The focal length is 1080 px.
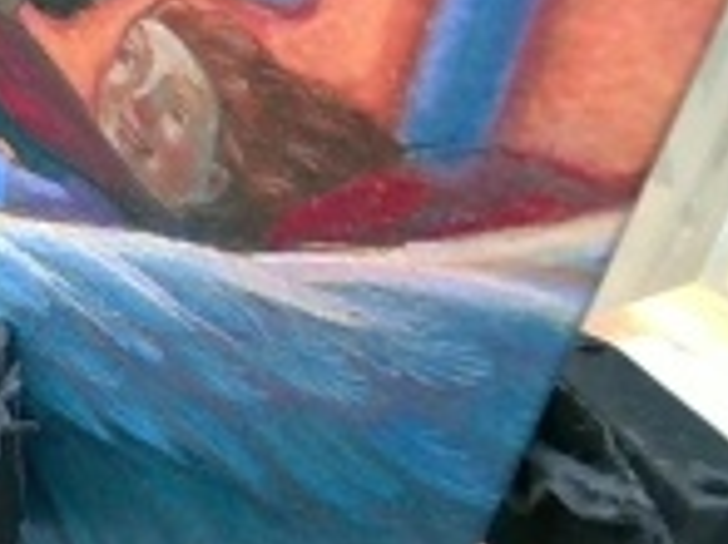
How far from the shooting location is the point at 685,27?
67mm

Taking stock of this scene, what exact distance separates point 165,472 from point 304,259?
0.076 ft

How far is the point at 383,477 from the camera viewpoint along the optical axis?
0.267 ft

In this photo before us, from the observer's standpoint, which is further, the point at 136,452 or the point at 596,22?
the point at 136,452

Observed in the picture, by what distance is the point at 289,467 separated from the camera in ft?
0.275

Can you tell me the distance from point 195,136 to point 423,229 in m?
0.018

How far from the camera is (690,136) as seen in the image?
0.394 metres

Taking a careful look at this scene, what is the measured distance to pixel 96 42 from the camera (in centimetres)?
8.1

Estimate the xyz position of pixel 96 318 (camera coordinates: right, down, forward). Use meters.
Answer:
(-0.022, 0.004, 0.087)

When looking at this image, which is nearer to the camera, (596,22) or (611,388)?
(596,22)

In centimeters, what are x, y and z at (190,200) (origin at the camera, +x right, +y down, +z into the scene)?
(-1.3, -0.5, 8.1)

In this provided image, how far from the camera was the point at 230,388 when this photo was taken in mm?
84

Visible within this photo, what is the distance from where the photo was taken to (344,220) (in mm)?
77

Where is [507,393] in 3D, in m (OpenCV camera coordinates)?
(0.009, 0.008, 0.077)

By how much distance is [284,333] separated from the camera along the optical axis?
0.081 m

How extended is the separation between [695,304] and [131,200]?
1.304ft

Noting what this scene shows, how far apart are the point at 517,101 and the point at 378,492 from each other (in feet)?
0.100

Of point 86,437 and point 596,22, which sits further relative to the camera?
point 86,437

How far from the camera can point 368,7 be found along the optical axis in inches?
2.86

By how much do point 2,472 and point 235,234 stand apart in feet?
0.086
